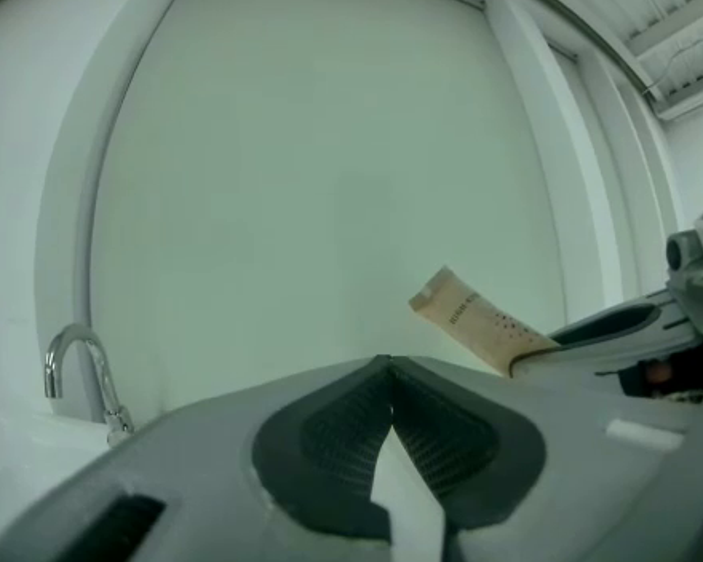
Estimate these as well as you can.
1. Is it the spot at (x=528, y=233) or the spot at (x=379, y=130) that's farther from the camera?
spot at (x=528, y=233)
2. Give me the depth of the spot at (x=173, y=211). Report lengths in centimeters. Number only.
51.1
3. Please report the distance between the lens and the spot at (x=182, y=340). Report lengths in centimeters. Number only.
51.7
